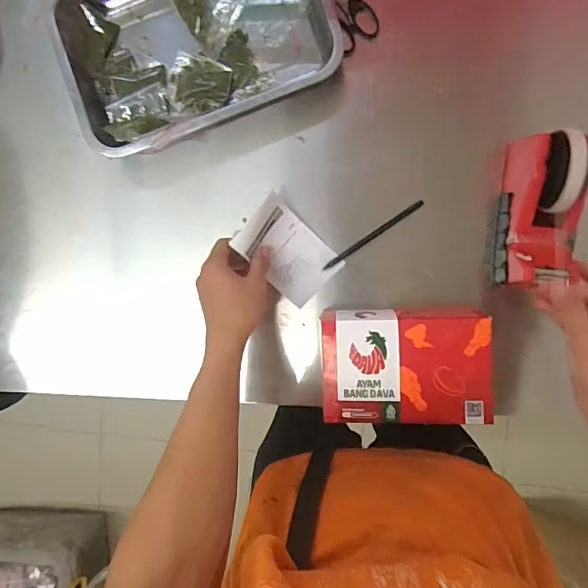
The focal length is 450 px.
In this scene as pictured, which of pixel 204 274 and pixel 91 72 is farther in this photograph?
pixel 91 72

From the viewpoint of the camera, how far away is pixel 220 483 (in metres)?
0.385

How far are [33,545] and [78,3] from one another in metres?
1.409

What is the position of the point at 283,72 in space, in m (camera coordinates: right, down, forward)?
(-0.013, -0.265, 0.528)

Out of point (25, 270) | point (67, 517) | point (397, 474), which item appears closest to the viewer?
point (397, 474)

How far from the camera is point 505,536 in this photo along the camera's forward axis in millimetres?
414

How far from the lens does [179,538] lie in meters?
0.340

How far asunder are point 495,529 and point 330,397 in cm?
18.9

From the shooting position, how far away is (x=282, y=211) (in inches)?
20.45

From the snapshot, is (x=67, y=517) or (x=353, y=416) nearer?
(x=353, y=416)

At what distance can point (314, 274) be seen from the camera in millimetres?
540

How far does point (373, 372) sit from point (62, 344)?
1278 millimetres

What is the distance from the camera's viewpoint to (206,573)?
0.343 metres

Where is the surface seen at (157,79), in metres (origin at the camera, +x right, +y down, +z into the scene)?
(-0.167, -0.263, 0.540)

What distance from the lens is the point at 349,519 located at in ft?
1.392

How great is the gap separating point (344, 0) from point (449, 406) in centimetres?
47.7

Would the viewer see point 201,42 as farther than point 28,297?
No

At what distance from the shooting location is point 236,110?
0.500 metres

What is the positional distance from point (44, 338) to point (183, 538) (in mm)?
1281

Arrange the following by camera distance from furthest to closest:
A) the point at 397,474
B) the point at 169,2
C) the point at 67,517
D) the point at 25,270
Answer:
the point at 67,517 > the point at 25,270 > the point at 169,2 > the point at 397,474

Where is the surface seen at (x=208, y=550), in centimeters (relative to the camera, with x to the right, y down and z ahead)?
(-6.4, 19.1, 35.0)

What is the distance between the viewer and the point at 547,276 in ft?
1.407

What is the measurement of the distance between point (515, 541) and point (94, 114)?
0.621m
